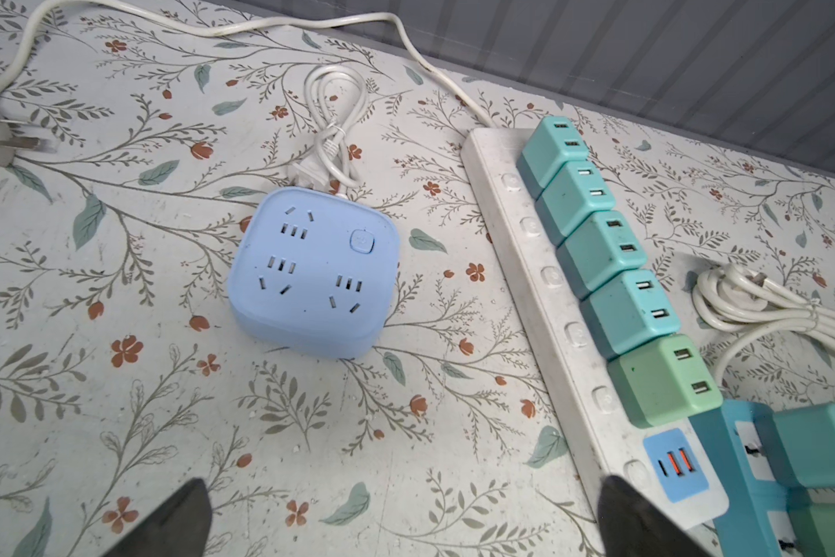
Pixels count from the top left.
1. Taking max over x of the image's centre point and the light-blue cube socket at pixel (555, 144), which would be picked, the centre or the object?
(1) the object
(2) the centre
1
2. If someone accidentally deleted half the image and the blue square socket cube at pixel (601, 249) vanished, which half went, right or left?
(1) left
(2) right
2
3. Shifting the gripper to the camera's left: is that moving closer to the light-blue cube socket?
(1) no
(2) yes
1
